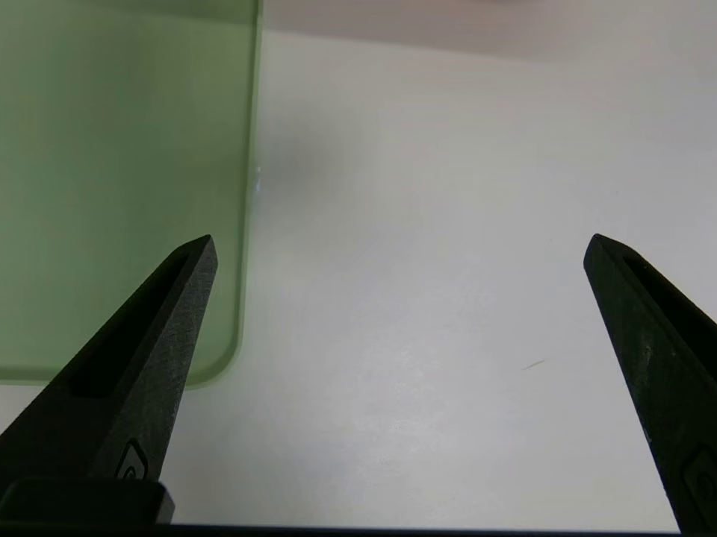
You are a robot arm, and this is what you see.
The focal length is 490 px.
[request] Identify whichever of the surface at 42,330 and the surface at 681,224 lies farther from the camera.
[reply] surface at 681,224
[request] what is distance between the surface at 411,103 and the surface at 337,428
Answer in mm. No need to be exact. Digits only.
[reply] 218
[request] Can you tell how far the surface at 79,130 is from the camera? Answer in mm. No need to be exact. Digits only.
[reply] 289
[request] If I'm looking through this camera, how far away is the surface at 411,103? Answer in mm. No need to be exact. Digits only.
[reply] 317
